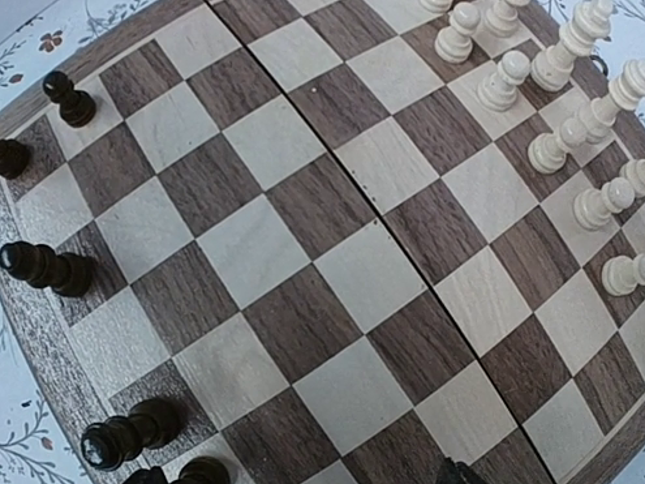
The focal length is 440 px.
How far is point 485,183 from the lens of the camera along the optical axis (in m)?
0.162

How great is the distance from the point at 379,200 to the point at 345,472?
96 mm

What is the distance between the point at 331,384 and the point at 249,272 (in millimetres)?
47

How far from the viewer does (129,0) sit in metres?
0.211

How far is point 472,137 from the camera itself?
16.6 cm

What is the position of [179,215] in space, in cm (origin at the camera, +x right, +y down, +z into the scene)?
(-5.2, -1.0, 15.5)

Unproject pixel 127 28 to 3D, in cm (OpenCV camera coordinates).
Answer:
(-8.8, -10.0, 17.6)

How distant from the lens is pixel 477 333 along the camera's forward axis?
0.148 m

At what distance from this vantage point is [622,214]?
16.2 cm

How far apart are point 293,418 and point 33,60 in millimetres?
232

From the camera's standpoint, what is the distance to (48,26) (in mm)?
207

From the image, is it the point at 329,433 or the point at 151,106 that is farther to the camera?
the point at 151,106

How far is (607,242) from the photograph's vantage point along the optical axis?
0.159m

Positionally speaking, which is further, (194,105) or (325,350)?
(194,105)

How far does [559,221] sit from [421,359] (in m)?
0.079

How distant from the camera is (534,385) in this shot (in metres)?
0.144

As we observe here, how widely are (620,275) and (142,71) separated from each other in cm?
21.1

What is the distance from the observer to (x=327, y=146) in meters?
0.163

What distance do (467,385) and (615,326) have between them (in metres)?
0.070

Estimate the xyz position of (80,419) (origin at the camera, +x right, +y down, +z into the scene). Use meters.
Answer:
(-0.088, 0.065, 0.137)

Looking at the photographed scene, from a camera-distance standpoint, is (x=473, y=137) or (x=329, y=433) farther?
(x=473, y=137)
